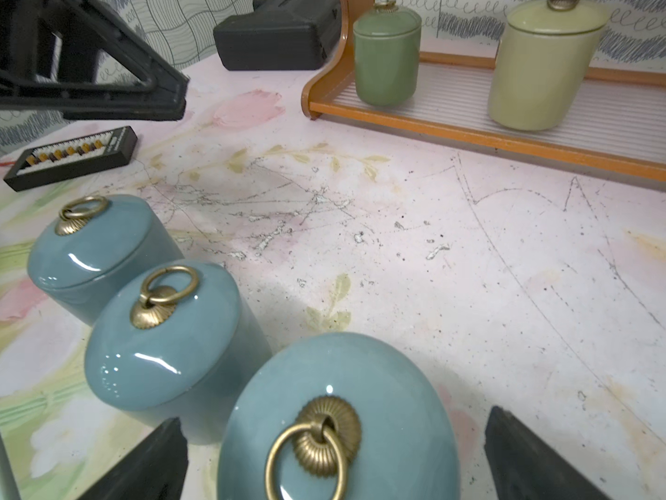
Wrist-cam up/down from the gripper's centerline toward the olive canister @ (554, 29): up
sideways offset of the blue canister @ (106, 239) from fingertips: left 13.7 centimeters
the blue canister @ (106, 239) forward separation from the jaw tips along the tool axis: 10.7 centimeters
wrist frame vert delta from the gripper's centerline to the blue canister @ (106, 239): up 1.1 centimeters
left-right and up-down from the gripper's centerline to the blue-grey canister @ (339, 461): right 0.1 centimeters, down 0.3 centimeters
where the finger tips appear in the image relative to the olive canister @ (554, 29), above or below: below
